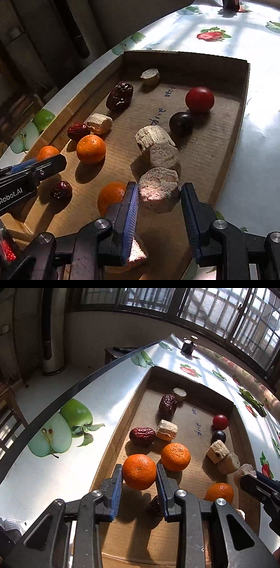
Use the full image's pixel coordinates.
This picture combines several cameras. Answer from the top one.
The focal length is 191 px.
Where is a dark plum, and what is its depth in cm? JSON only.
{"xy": [181, 123], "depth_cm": 18.6}
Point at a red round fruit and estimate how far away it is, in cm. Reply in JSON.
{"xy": [199, 99], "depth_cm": 19.6}
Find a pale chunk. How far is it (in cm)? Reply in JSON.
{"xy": [159, 187], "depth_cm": 11.7}
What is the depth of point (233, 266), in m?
0.052
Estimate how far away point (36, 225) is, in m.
0.166
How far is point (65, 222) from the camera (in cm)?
16.2
